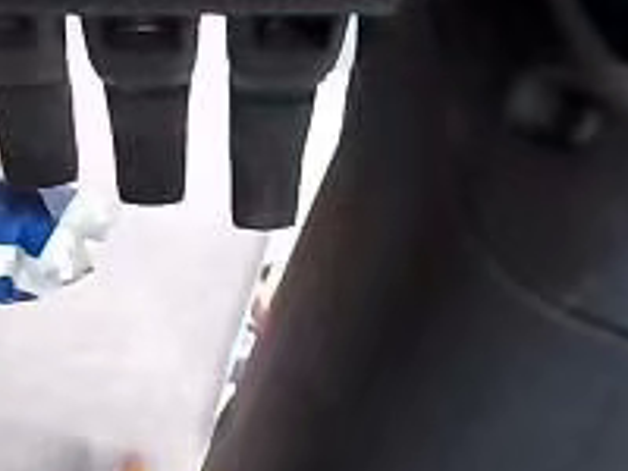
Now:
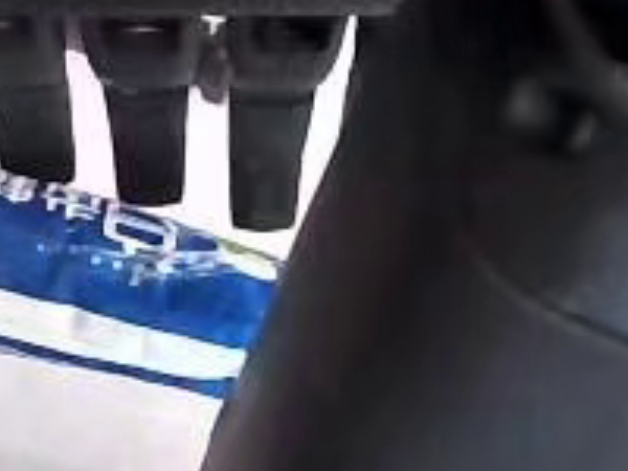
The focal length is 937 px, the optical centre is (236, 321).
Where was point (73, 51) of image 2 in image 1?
on the gripper
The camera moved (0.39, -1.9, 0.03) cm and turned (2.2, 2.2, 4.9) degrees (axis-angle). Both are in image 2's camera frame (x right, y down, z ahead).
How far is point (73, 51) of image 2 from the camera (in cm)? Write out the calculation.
Same point in image 1: it moves with the camera, so can't triangulate
Estimated depth ~ 6.3 cm
